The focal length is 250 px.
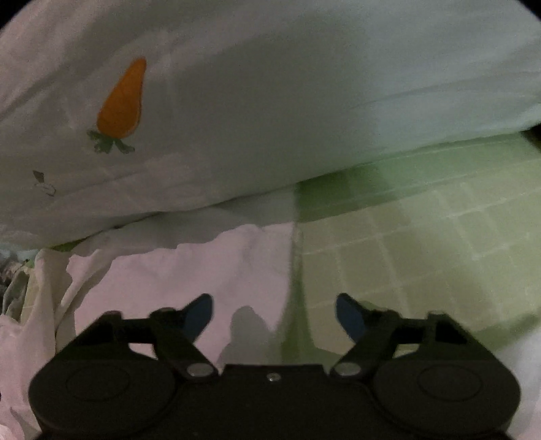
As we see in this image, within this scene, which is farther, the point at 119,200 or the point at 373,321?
the point at 119,200

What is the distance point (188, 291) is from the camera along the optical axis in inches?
7.72

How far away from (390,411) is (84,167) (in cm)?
27.4

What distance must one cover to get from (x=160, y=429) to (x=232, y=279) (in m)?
0.154

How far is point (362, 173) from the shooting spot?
0.246m

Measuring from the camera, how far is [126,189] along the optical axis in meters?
0.221

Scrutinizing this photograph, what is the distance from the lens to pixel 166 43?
0.357ft

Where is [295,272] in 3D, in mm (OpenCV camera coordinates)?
(15, 30, 198)

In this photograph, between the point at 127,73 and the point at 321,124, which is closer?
the point at 127,73

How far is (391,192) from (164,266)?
23.1 centimetres

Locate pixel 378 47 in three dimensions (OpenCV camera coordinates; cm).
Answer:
(7.0, -12.9, 12.6)

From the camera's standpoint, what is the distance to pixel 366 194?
228 millimetres

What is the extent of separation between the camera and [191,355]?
0.062m

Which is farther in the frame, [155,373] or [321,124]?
[321,124]

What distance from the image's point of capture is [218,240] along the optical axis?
0.222 metres

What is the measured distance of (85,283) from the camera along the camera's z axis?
0.856 ft

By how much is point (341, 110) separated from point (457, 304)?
0.172 m

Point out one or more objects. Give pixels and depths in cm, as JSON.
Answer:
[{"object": "green sheet", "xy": [423, 244], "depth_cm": 18.0}]
